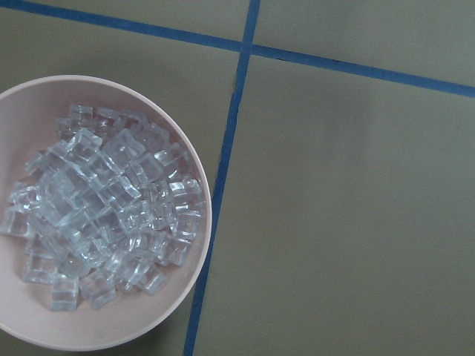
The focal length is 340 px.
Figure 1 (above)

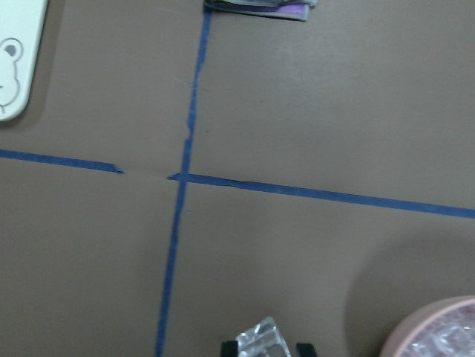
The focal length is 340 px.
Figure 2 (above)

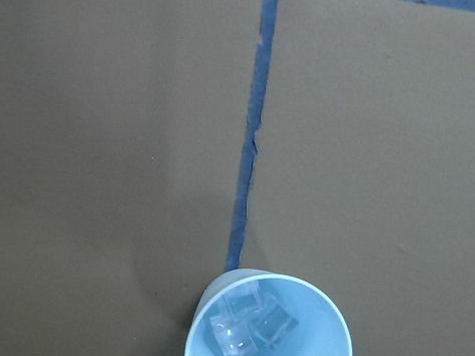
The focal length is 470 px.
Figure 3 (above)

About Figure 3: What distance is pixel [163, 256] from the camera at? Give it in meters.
About 0.286 m.
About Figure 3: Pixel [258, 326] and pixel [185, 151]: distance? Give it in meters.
About 0.116 m.
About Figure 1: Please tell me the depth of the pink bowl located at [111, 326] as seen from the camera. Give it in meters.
About 0.271 m.
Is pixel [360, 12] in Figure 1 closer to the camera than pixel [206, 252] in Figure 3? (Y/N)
N.
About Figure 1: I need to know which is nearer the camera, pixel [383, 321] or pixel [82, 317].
Pixel [82, 317].
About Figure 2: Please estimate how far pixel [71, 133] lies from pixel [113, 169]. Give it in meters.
About 0.072 m.
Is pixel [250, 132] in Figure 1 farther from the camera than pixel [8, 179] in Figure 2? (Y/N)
N.
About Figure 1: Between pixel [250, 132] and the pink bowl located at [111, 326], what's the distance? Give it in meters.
About 0.210 m.
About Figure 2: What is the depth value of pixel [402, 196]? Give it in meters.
About 0.384 m.
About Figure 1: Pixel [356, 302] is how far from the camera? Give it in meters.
About 0.348 m.
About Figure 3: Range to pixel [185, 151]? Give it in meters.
About 0.290 m.
